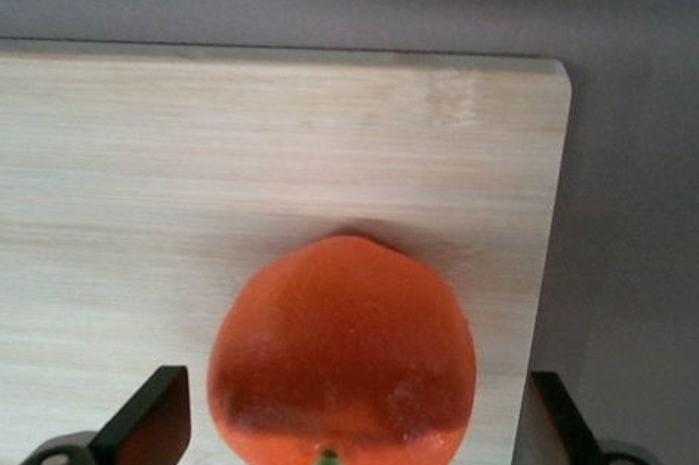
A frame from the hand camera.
measured fingertip distance to the orange near x=341, y=344 = 3.8 centimeters.
